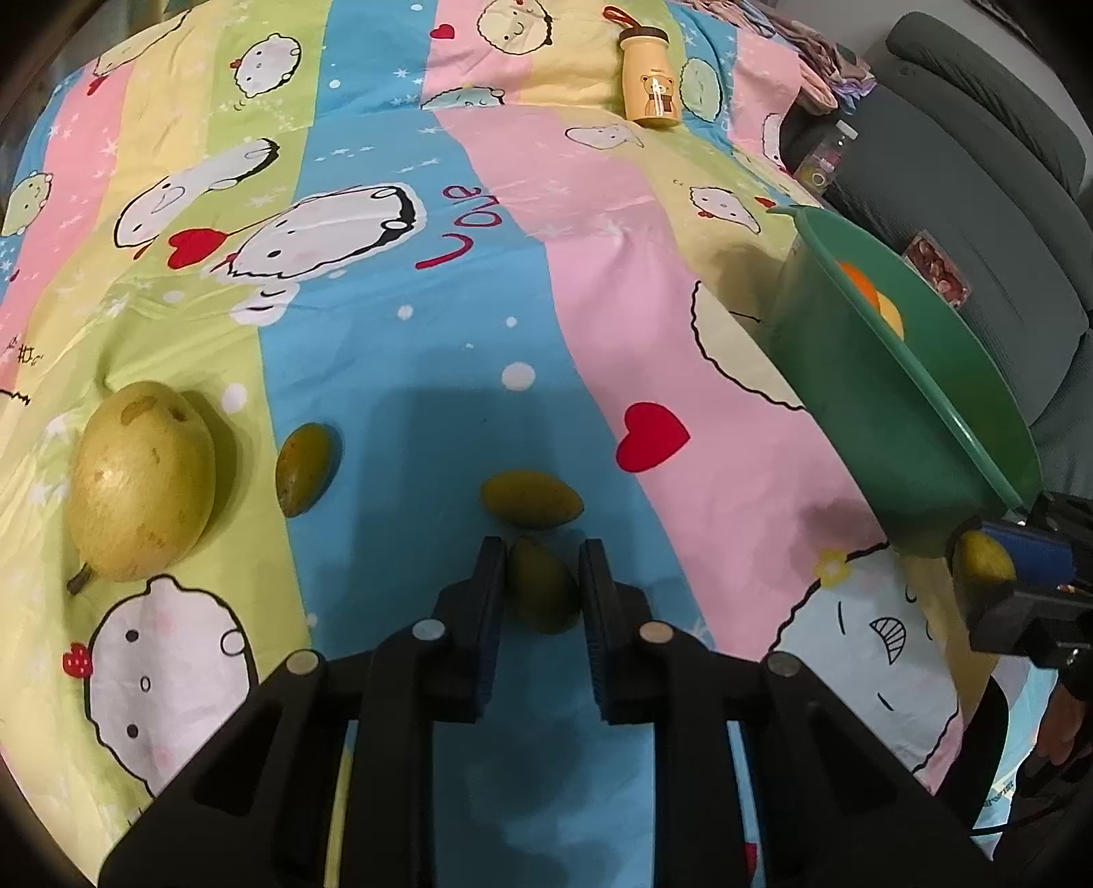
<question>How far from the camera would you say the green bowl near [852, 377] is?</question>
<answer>I'd say 12.1 cm.</answer>
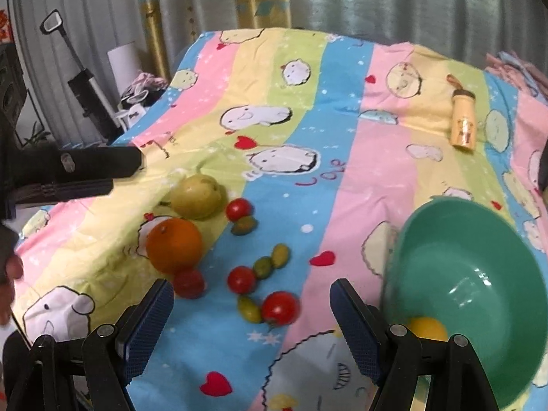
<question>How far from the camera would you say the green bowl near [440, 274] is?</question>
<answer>I'd say 20.1 cm.</answer>
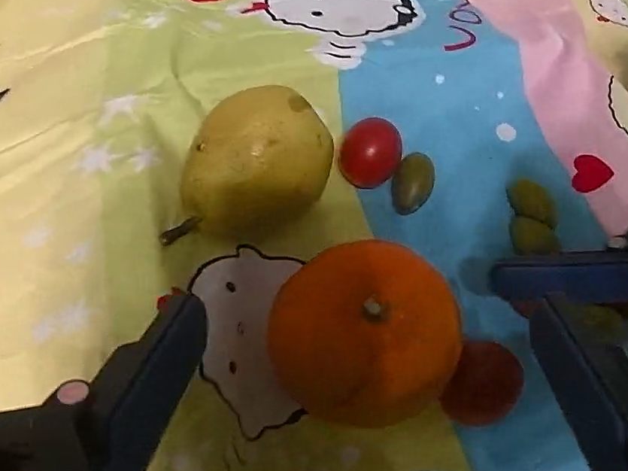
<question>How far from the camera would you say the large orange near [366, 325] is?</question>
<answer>I'd say 12.7 cm.</answer>
